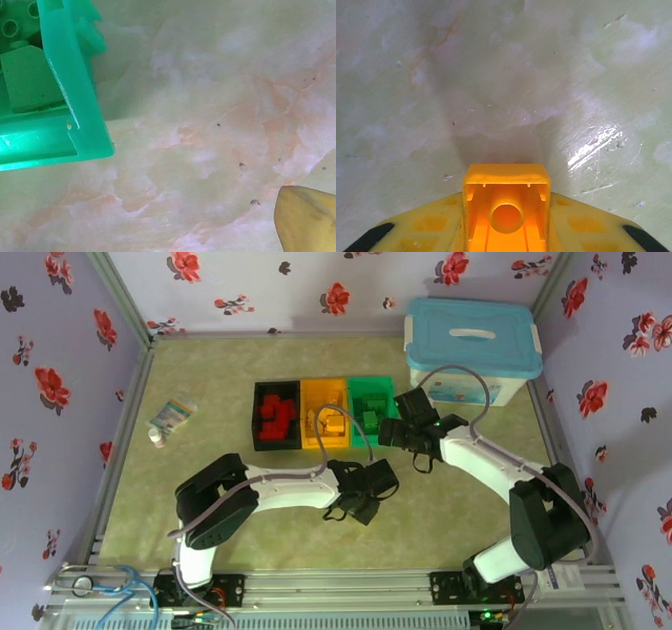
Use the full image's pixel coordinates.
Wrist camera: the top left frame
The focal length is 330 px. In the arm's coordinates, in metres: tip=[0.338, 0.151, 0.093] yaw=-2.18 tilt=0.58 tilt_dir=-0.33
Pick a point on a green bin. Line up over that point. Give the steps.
Green bin: pixel (58, 45)
Spot straight below the gripper: (152, 166)
Error right in the image ≈ -0.021 m
Error up in the image ≈ 0.048 m
Image right, in the arm's axes = (cos(yaw), sin(yaw)) = (cos(-2.18), sin(-2.18)) = (-0.572, -0.820)
Image up, in the arm's axes = (-sin(yaw), cos(yaw)) = (0.820, -0.572)
Move = error right × image right + error up × image up = -0.021 × (-0.572, -0.820) + 0.048 × (0.820, -0.572) = (0.051, -0.010) m
Goal = tip + move = (0.338, 0.151) + (0.051, -0.010) = (0.389, 0.141) m
Distance to move = √(0.051² + (-0.010)²) = 0.052 m
Lined up before moving (within 0.02 m)? 0.052 ≥ 0.02, so no
